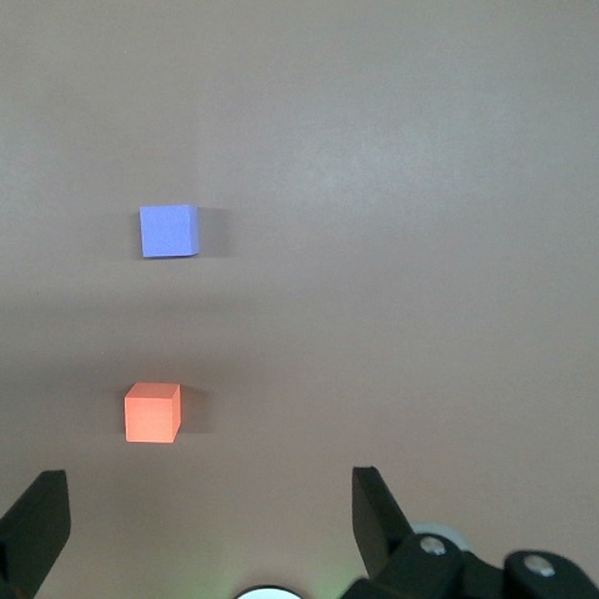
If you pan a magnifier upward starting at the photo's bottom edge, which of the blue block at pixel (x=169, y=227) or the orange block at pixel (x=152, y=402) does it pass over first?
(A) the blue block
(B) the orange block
(B)

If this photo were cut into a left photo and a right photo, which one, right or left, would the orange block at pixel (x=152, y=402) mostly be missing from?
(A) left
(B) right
(B)

